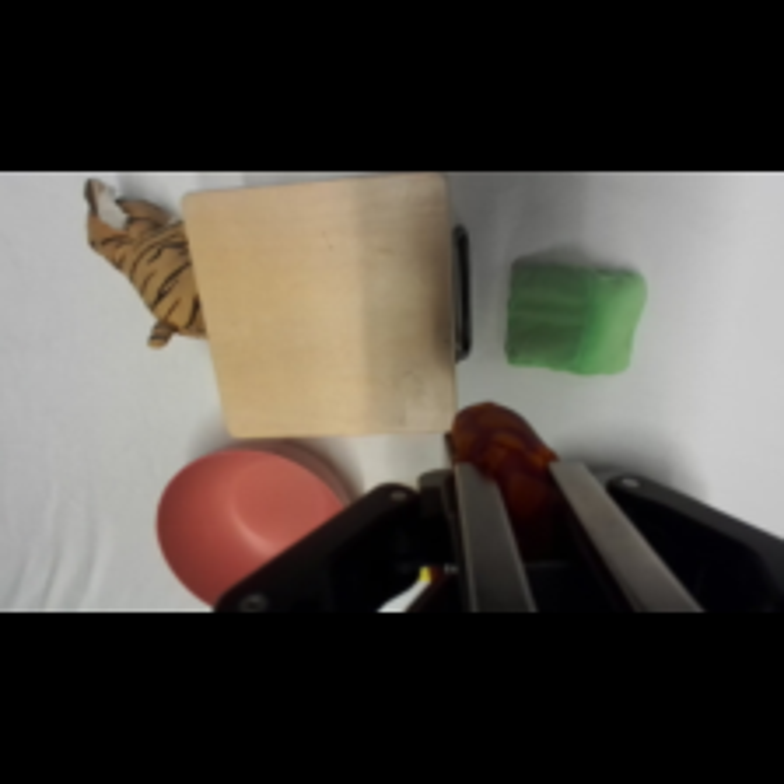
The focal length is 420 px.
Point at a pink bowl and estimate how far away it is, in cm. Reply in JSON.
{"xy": [225, 516], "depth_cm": 41.1}
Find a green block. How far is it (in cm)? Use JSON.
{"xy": [572, 320], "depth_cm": 30.2}
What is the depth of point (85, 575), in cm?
46.3
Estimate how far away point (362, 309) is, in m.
0.25
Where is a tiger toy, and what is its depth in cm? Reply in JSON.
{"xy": [141, 239], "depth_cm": 29.4}
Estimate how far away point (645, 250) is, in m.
0.32
